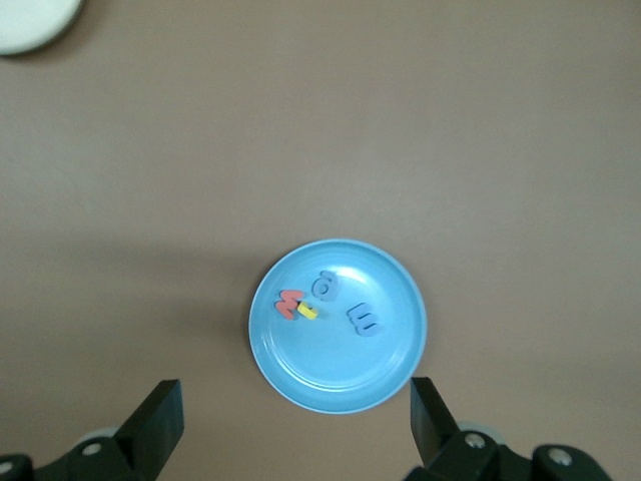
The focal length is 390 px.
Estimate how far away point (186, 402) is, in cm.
45.6
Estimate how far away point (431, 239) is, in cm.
44.9
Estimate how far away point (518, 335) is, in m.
0.454
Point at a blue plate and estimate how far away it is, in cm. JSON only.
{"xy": [339, 316], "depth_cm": 44.8}
